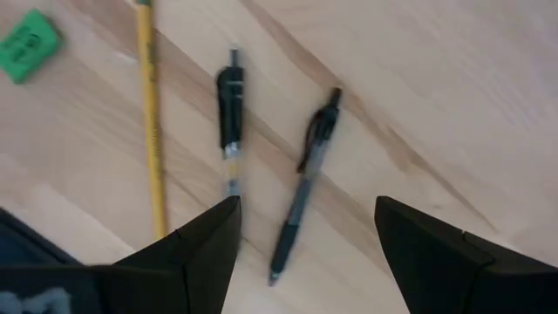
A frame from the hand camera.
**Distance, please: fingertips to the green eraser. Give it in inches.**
It measures 7.4 inches.

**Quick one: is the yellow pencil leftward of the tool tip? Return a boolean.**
true

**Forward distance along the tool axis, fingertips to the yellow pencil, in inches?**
The yellow pencil is 2.9 inches ahead.

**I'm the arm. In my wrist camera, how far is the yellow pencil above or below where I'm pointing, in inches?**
That's 0.4 inches up, gripper frame.

